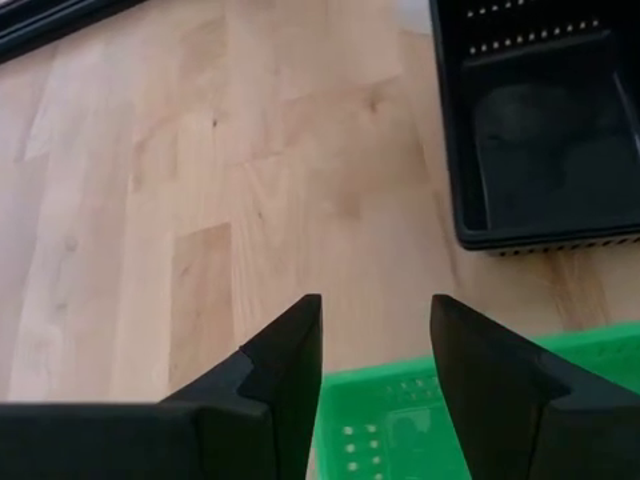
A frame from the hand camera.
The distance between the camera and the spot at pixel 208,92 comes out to 36.3 centimetres.
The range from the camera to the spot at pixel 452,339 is 8.8 centimetres.
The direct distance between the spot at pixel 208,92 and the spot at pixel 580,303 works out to 31.2 centimetres.
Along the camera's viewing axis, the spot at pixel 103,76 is 42.4 centimetres out.
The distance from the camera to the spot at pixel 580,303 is 21.0 centimetres.
